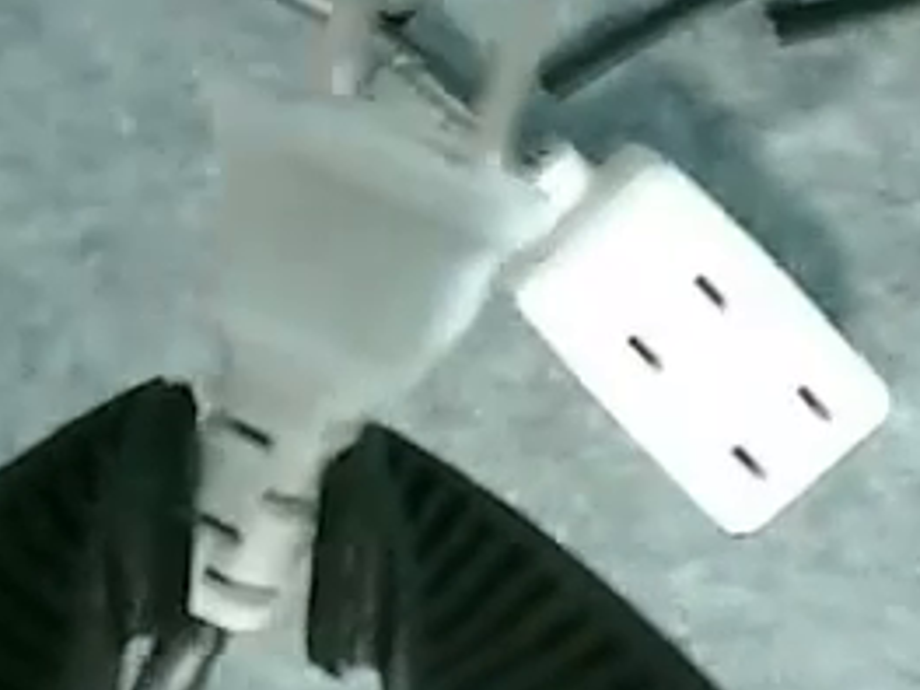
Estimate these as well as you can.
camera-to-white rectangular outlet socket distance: 20.8cm.
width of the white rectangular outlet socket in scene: 3.0cm.
